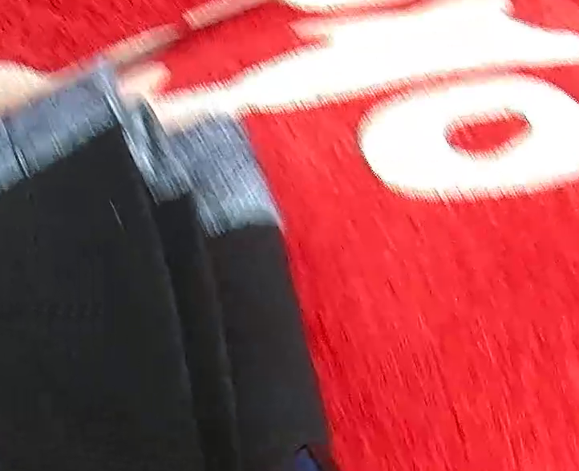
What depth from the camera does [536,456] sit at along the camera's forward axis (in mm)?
154

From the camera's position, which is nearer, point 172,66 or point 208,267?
point 208,267

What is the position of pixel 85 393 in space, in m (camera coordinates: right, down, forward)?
(-0.067, 0.052, 0.148)

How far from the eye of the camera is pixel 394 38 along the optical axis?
23.7 centimetres

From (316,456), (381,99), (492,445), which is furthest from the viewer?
(381,99)

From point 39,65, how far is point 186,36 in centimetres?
8.3

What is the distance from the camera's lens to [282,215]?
0.21 metres

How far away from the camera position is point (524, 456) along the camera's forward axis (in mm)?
155

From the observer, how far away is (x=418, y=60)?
9.03 inches

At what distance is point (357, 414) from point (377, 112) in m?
0.13

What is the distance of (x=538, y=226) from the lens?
0.19 m

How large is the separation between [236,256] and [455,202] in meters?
0.10

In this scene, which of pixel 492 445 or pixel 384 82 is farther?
pixel 384 82

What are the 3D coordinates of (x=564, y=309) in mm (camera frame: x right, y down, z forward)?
(112, 22, 173)

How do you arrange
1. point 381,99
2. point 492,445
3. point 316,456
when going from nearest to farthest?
point 316,456, point 492,445, point 381,99

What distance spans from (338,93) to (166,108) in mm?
88

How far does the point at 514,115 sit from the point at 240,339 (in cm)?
16.2

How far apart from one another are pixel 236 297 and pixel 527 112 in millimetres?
162

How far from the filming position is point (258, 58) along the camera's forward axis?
24.6 cm

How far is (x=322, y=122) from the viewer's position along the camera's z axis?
224mm

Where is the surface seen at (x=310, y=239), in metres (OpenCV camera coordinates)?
(0.009, 0.001, 0.203)

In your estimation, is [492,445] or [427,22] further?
[427,22]

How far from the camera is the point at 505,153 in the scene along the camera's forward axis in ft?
0.67
